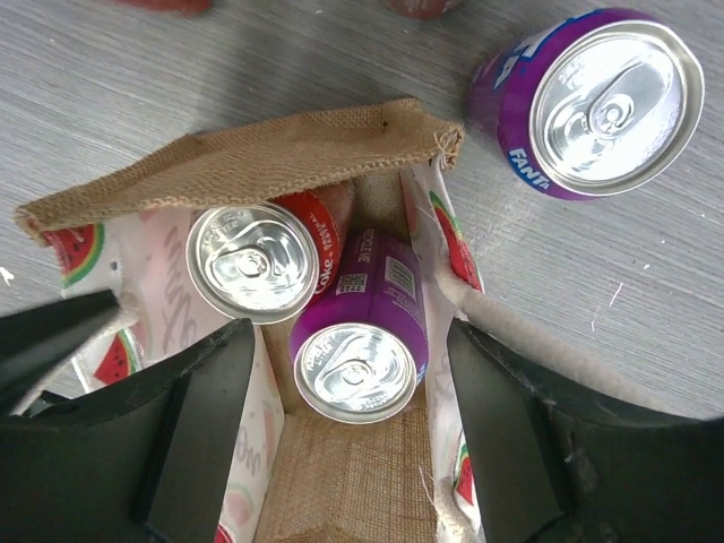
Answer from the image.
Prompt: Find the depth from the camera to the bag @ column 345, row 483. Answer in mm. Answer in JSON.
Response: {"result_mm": 253}

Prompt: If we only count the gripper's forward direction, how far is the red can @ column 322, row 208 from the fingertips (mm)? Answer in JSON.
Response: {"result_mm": 54}

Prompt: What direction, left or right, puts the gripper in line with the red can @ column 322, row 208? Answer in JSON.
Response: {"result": "left"}

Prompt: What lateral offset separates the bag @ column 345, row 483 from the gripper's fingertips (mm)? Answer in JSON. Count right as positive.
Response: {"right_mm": -4}

